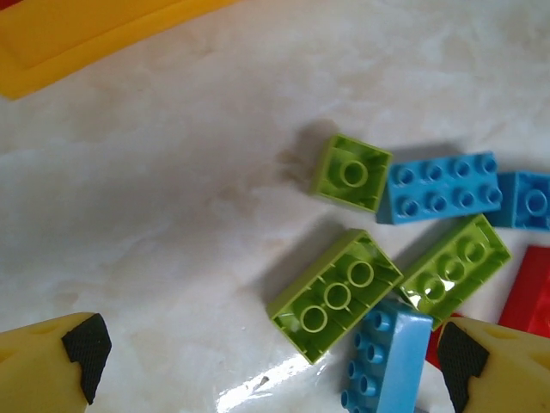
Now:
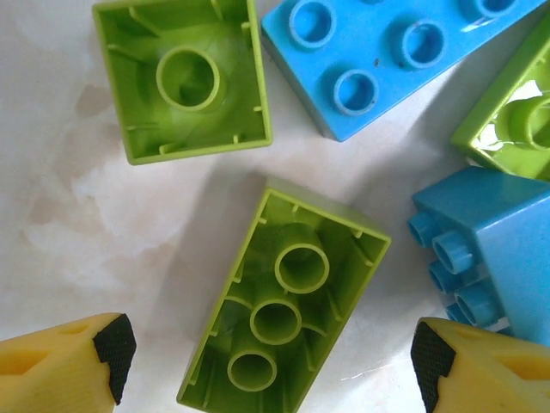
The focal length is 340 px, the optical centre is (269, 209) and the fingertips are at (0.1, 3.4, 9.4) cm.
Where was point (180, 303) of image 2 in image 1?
[271, 276]
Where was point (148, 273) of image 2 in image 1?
[264, 251]
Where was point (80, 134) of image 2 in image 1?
[269, 167]
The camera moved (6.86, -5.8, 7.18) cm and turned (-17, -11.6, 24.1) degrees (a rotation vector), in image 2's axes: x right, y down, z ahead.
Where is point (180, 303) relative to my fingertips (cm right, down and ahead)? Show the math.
Match in image 1: (271, 276)
Lens distortion: small
Without the rotation = (271, 276) rotated by (17, 11.6, -24.1) degrees = (346, 156)
Disparity in x = 346 − 180 = 166 px
Pixels from centre = 346 − 269 = 77 px
Depth = (focal length × move right − pixels from centre × move ahead) / disparity = (340 × 6.86 − 77 × 7.18) / 166 = (2332.4 − 552.86) / 166 = 1779.54 / 166 = 10.7 cm
Right of the camera = (x − centre x) × depth / focal length = (180 − 269) × 10.7 / 340 = -2.8 cm
Down from the camera = (y − centre y) × depth / focal length = (303 − 209) × 10.7 / 340 = 3.0 cm
Offset = (right, down, depth) − fingertips = (-2.8, 3.0, 10.7) − (0.1, 3.4, 9.4) = (-2.9, -0.4, 1.3) cm
Between the fingers? maybe
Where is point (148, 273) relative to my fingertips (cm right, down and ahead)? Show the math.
Match in image 1: (264, 251)
Lens distortion: small
Without the rotation = (264, 251) rotated by (17, 11.6, -24.1) degrees = (329, 135)
Disparity in x = 329 − 148 = 181 px
Pixels from centre = 329 − 269 = 60 px
Depth = (focal length × move right − pixels from centre × move ahead) / disparity = (340 × 6.86 − 60 × 7.18) / 181 = (2332.4 − 430.8) / 181 = 1901.6 / 181 = 10.5 cm
Right of the camera = (x − centre x) × depth / focal length = (148 − 269) × 10.5 / 340 = -3.7 cm
Down from the camera = (y − centre y) × depth / focal length = (273 − 209) × 10.5 / 340 = 2.0 cm
Offset = (right, down, depth) − fingertips = (-3.7, 2.0, 10.5) − (0.1, 3.4, 9.4) = (-3.8, -1.4, 1.1) cm
Between the fingers? no
